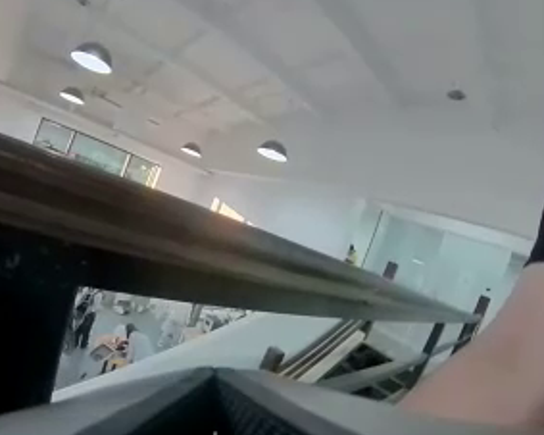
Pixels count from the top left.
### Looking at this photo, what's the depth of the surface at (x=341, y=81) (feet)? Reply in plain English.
Close to 14 ft.

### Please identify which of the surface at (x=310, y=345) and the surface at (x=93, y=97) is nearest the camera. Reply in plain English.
The surface at (x=310, y=345) is nearer.

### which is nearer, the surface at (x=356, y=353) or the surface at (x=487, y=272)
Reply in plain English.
Should be the surface at (x=356, y=353).

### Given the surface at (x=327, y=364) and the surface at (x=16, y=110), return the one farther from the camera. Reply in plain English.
Farther: the surface at (x=16, y=110)

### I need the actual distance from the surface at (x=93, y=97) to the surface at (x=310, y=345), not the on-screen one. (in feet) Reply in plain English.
Around 21 ft.

